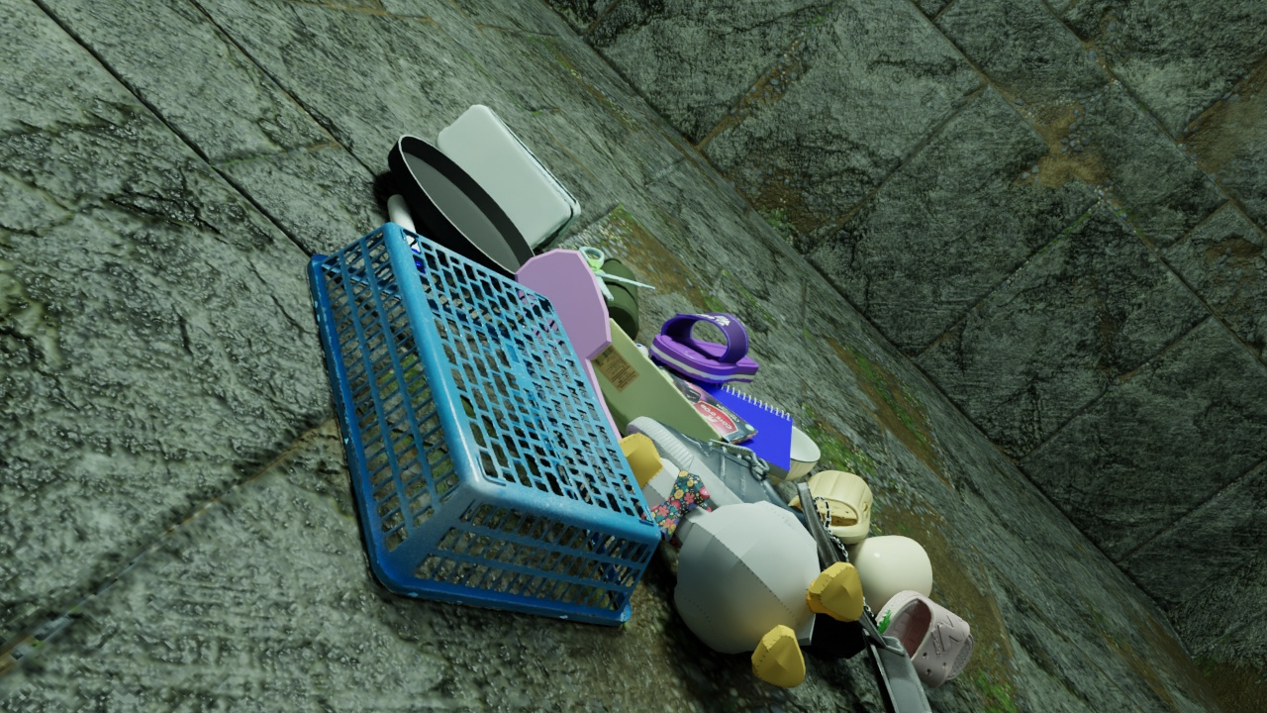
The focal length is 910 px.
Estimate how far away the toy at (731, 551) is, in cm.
85.1
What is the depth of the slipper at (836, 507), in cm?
121.6
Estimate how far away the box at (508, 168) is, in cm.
124.3
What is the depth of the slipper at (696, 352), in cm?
126.6
